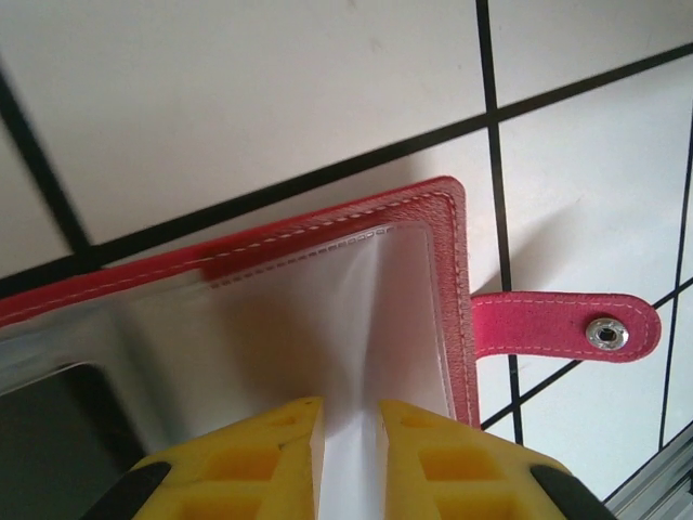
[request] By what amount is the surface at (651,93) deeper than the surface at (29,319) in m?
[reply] About 0.070 metres.
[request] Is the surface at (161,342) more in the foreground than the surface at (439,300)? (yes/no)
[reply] Yes.
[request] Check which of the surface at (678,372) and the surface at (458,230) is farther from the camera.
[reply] The surface at (678,372).
